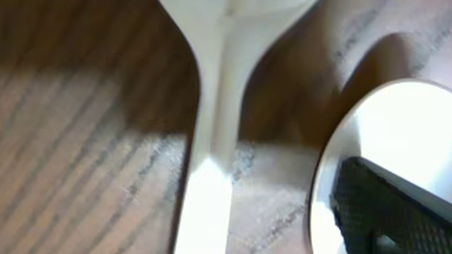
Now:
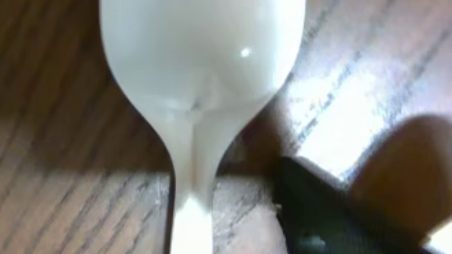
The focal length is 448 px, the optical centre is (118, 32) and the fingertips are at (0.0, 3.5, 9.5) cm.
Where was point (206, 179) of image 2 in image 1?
[231, 113]
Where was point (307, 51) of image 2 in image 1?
out of view
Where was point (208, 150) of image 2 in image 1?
[236, 68]
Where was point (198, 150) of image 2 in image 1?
[226, 70]
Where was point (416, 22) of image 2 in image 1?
out of view
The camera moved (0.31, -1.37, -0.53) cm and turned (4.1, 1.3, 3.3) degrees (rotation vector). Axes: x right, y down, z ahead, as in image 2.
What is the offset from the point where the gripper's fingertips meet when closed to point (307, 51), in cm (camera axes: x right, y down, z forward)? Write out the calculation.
Same point in image 1: out of view, so can't triangulate
Depth by eye ≈ 8.8 cm
Right of the camera = (x - centre x) * depth / focal length = (307 - 118) * 8.8 / 448 = 3.7 cm
Down from the camera = (y - centre y) * depth / focal length = (51 - 32) * 8.8 / 448 = 0.4 cm
Offset = (right, down, depth) - fingertips = (3.7, 0.4, 8.8) - (0.0, 3.5, 9.5) = (3.7, -3.1, -0.7) cm
Between the fingers? no
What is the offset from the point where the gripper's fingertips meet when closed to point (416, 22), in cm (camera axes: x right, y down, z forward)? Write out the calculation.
Same point in image 1: out of view, so can't triangulate
Depth by eye ≈ 8.5 cm
Right of the camera = (x - centre x) * depth / focal length = (416 - 118) * 8.5 / 448 = 5.7 cm
Down from the camera = (y - centre y) * depth / focal length = (22 - 32) * 8.5 / 448 = -0.2 cm
Offset = (right, down, depth) - fingertips = (5.7, -0.2, 8.5) - (0.0, 3.5, 9.5) = (5.7, -3.7, -1.0) cm
Between the fingers? no
